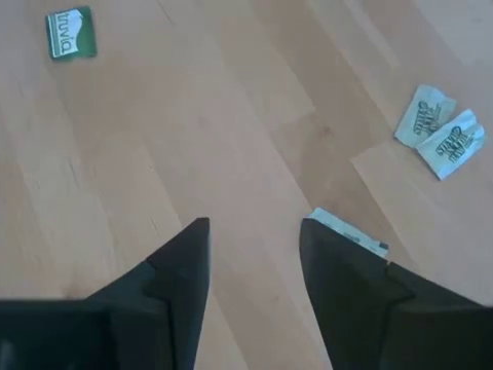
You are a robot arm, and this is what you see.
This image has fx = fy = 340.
Edge to edge, the green-and-white Truvia packet @ column 431, row 107 spans 0.030 m.
As the crow flies, the green-and-white Truvia packet @ column 431, row 107 to the green packet @ column 71, row 34 is 0.317 m.
